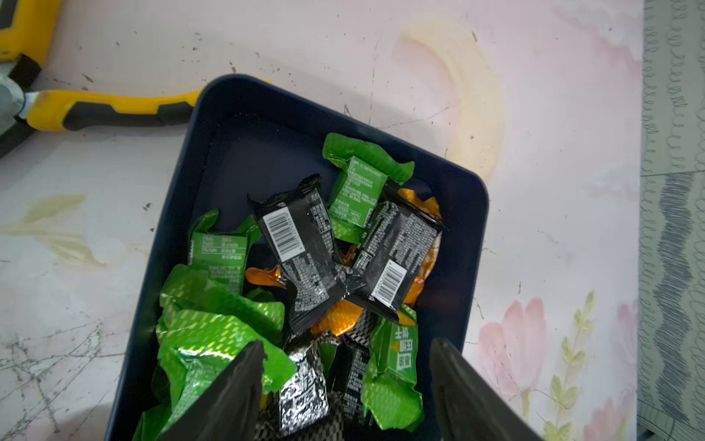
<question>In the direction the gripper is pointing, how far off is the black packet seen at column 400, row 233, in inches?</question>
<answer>3.4 in.</answer>
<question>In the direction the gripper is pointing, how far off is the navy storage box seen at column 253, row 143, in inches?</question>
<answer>4.4 in.</answer>
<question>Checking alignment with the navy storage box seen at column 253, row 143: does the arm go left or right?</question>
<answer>Left.</answer>
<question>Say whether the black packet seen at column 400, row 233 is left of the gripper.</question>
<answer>No.</answer>
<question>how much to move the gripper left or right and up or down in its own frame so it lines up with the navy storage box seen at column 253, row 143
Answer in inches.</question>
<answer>Left 2.6 in and up 2.0 in.</answer>
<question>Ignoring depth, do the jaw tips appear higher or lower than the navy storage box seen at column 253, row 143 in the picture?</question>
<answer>Lower.</answer>
